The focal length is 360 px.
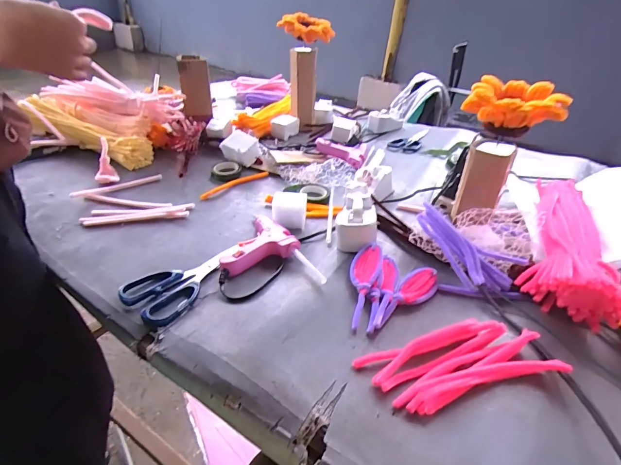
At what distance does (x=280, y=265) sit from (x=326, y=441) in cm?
22.5

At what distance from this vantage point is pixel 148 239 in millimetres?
496

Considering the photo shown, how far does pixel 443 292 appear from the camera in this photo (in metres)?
0.44

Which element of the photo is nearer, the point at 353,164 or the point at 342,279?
the point at 342,279

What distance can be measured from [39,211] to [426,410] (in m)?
0.57

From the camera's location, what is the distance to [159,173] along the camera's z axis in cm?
66.2

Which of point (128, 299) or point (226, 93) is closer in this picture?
point (128, 299)

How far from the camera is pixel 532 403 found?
0.32 m

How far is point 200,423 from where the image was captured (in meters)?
1.06

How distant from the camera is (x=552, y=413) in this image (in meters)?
0.31

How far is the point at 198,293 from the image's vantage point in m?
0.42

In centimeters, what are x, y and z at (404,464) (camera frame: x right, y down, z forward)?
(7.1, 17.7, 27.4)

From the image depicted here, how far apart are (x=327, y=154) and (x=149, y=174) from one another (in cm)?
34.9

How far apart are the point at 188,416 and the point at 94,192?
768 millimetres

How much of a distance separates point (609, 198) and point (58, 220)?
0.83 m

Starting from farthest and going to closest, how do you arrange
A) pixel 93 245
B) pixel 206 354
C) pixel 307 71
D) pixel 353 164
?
1. pixel 307 71
2. pixel 353 164
3. pixel 93 245
4. pixel 206 354

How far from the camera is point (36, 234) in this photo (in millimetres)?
472

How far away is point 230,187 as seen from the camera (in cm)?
64.5

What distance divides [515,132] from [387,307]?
0.27 m

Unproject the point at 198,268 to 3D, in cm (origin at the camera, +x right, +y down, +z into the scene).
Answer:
(-14.3, 4.6, 46.2)

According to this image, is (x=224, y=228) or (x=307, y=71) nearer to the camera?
(x=224, y=228)

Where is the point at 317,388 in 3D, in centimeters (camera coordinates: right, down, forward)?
(0.6, 13.9, 32.0)

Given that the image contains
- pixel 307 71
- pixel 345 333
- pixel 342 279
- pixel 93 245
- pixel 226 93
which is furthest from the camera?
pixel 226 93
